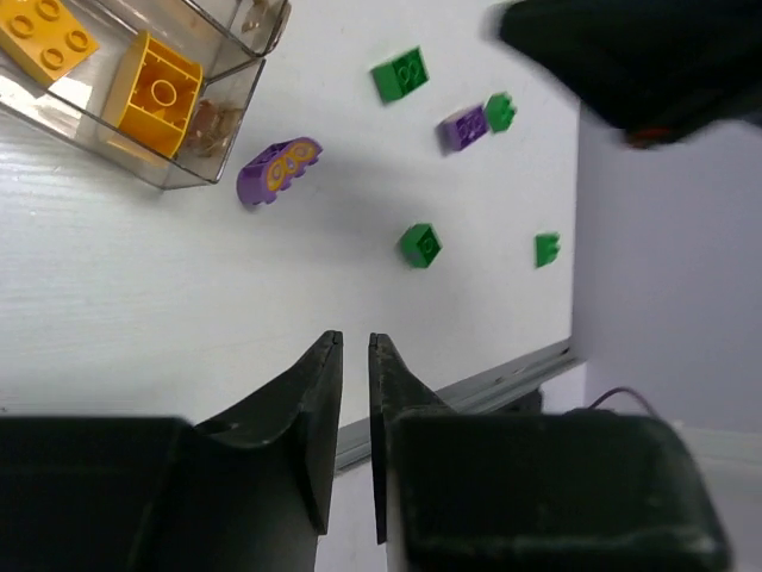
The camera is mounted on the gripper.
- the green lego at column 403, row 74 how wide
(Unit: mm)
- Approximately 30 mm
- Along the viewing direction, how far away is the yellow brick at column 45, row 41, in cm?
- Approximately 22.4 cm
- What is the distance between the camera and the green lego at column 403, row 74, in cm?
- Approximately 41.6 cm
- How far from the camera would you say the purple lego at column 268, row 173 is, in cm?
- Approximately 30.9 cm
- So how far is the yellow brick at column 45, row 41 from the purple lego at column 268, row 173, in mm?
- Approximately 131 mm
